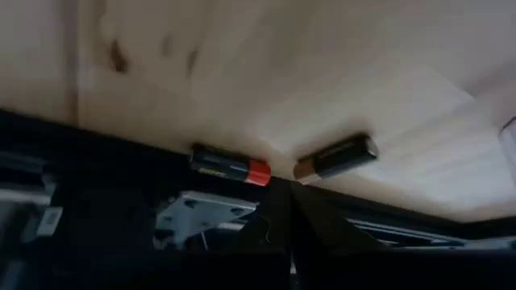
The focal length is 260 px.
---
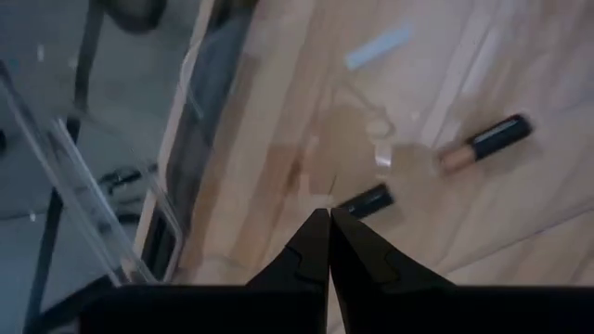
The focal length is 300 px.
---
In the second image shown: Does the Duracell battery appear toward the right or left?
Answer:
right
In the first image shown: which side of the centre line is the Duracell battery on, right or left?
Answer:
right
